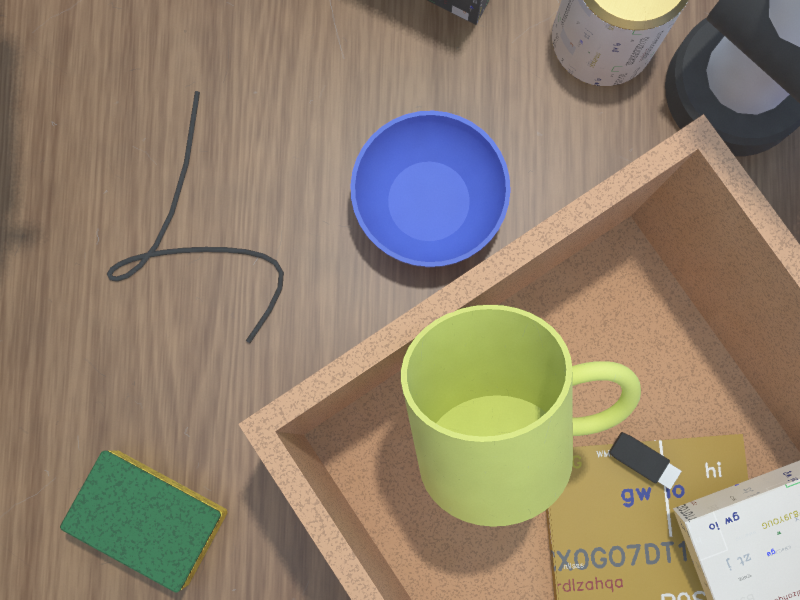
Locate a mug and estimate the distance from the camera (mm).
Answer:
(496,395), 608 mm

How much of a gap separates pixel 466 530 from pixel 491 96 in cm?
30.4

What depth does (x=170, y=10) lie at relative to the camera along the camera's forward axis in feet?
2.474

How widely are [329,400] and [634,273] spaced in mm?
260

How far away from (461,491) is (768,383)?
25.8cm

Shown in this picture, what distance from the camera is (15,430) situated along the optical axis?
71.2cm

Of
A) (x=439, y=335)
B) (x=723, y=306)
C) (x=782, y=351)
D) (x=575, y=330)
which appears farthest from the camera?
(x=575, y=330)

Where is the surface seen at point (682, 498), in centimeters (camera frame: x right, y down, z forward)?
(18.6, 13.1, 68.9)

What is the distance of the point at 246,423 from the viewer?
544 millimetres

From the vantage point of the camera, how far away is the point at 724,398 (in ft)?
2.338

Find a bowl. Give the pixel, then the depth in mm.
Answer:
(430,188), 732 mm

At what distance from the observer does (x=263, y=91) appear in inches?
29.36

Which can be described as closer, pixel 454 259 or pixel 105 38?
pixel 454 259

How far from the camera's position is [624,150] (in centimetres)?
74.0

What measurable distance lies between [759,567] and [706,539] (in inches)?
1.48

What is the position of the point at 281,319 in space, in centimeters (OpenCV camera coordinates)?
(-8.2, 1.3, 72.3)

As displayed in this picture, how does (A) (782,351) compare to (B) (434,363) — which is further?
(A) (782,351)

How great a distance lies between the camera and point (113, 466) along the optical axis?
677mm

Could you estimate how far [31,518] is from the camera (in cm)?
70.4
